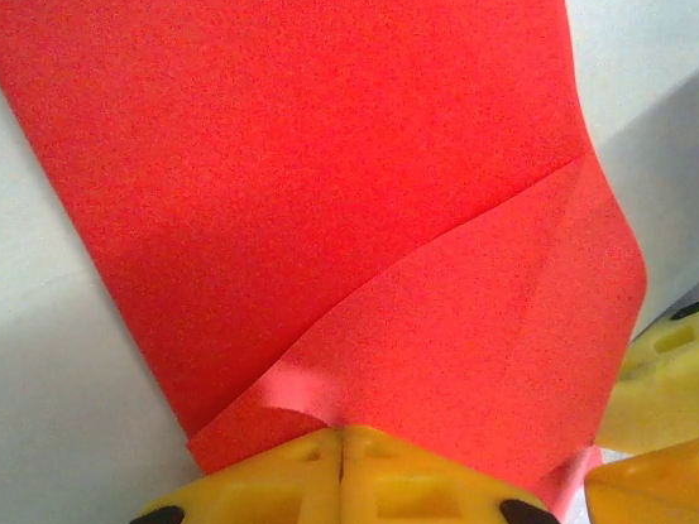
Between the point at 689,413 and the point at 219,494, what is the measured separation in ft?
0.370

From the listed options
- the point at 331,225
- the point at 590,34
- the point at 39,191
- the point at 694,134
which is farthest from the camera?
the point at 694,134

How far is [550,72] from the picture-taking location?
100mm

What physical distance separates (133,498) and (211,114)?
59 millimetres

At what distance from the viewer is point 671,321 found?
136 mm

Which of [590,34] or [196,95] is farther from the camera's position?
[590,34]

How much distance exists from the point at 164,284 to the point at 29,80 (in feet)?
0.100

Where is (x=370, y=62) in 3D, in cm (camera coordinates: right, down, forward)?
(0.3, -3.2, 8.0)

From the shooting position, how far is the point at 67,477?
0.069 m

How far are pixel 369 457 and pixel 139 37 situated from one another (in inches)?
2.68

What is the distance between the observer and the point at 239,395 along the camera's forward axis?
0.262 ft

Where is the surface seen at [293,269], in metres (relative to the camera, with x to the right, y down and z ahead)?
(-0.009, 0.001, 0.081)

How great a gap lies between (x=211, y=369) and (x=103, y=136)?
37mm

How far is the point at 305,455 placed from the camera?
7.9cm

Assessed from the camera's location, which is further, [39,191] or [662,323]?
[662,323]

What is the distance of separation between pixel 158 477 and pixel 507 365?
0.074m

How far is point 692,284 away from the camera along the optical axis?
0.148 m

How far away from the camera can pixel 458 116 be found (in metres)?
0.091

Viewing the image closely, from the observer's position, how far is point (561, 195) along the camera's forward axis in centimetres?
10.8

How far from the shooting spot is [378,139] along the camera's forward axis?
3.30 inches

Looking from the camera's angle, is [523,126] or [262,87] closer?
[262,87]

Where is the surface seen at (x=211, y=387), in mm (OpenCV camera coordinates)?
(-22, 20, 77)

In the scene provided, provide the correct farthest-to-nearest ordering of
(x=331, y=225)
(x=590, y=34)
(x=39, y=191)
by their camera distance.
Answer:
1. (x=590, y=34)
2. (x=331, y=225)
3. (x=39, y=191)
